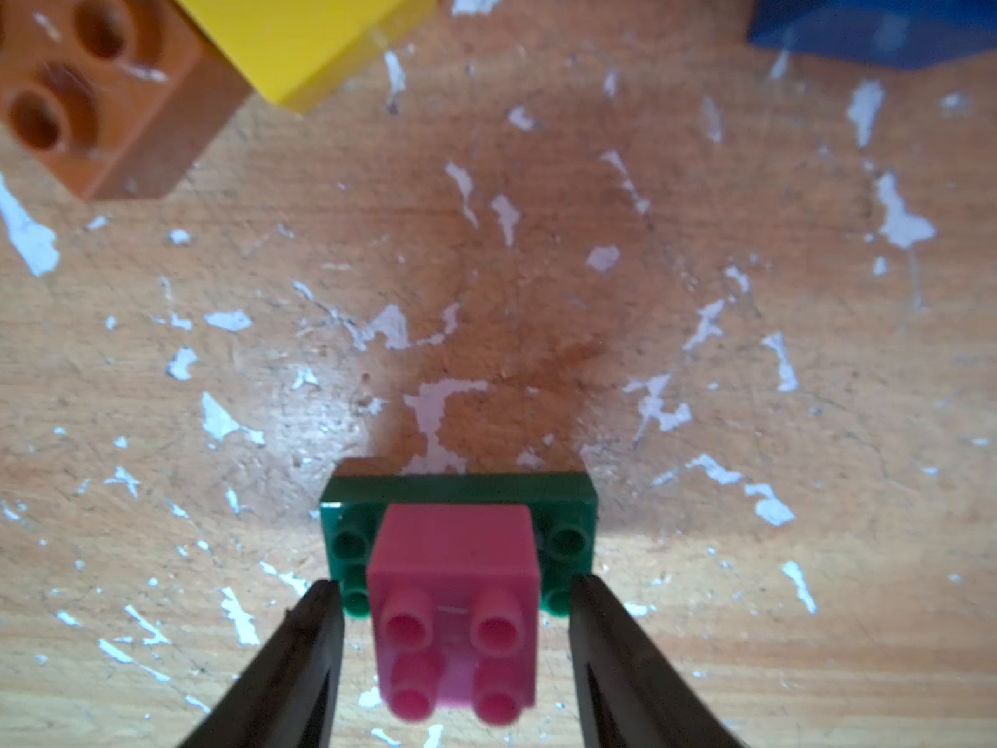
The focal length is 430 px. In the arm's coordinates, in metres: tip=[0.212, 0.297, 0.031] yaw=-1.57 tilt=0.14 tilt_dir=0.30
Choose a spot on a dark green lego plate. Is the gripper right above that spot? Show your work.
Dark green lego plate: at (455, 491)
Where the gripper would land: (458, 600)
Offset right in the image ≈ -0.002 m
Offset up in the image ≈ 0.019 m
Image right, in the arm's axes = (cos(yaw), sin(yaw)) = (cos(-1.57), sin(-1.57)) = (0.001, -1.000)
Image up, in the arm's axes = (-sin(yaw), cos(yaw)) = (1.000, 0.001)
Move = offset right × image right + offset up × image up = -0.002 × (0.001, -1.000) + 0.019 × (1.000, 0.001) = (0.019, 0.002) m
New position = tip + move = (0.212, 0.297) + (0.019, 0.002) = (0.231, 0.299) m
Length of the move = √(0.019² + 0.002²) = 0.019 m
Lined up (within 0.02 m)? 0.019 < 0.02, so yes
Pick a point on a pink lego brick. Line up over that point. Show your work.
Pink lego brick: at (455, 646)
Where the gripper would land: (458, 600)
Offset right in the image ≈ 0.000 m
Offset up in the image ≈ 0.006 m (measured parallel to the ground, though from here the point appears below the landing spot)
Image right, in the arm's axes = (cos(yaw), sin(yaw)) = (cos(-1.57), sin(-1.57)) = (0.001, -1.000)
Image up, in the arm's axes = (-sin(yaw), cos(yaw)) = (1.000, 0.001)
Move = offset right × image right + offset up × image up = 0.000 × (0.001, -1.000) + 0.006 × (1.000, 0.001) = (0.006, 0.000) m
New position = tip + move = (0.212, 0.297) + (0.006, 0.000) = (0.218, 0.297) m
Length of the move = √(0.006² + 0.000²) = 0.006 m
Lined up already (within 0.02 m)? 0.006 < 0.02, so yes
